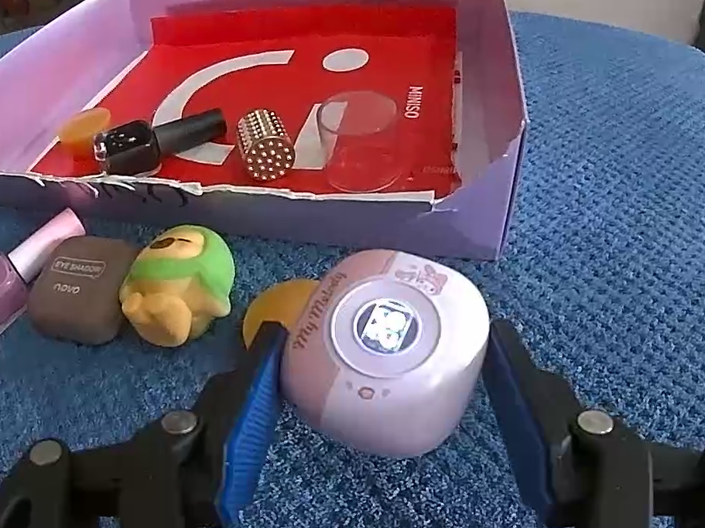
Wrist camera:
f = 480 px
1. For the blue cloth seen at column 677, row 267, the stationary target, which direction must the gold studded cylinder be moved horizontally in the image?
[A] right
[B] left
A
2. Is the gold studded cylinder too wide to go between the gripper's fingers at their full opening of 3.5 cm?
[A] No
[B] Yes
A
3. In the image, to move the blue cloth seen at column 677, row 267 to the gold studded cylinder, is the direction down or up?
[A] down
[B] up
B
